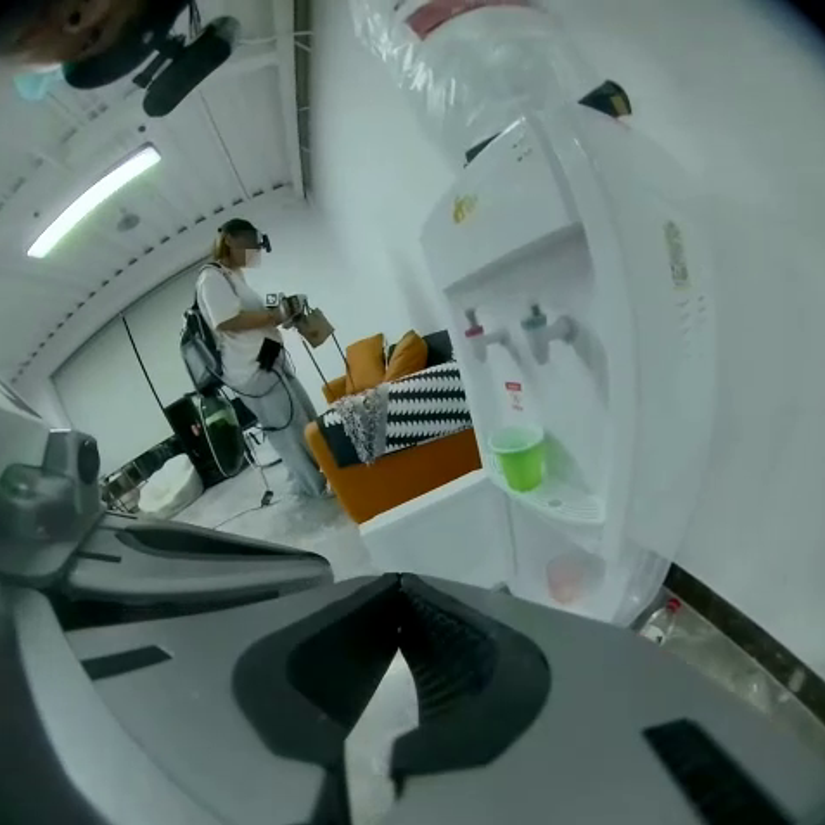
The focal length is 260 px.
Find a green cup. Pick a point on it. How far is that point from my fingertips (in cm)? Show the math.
Where the fingertips would meet: at (388, 570), depth ≈ 10.7 cm
Green cup: at (519, 447), depth ≈ 33.1 cm
Ahead = object depth - fingertip depth = 33.1 - 10.7 = 22.4 cm
Right of the fingertips ≈ 16.1 cm
Down from the fingertips ≈ -5.4 cm
Total distance = √(ahead² + right² + down²) = √(22.4² + 16.1² + (-5.4)²) = 28.1 cm
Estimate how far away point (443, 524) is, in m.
0.521
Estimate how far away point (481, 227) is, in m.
0.218
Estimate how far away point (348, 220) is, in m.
1.549
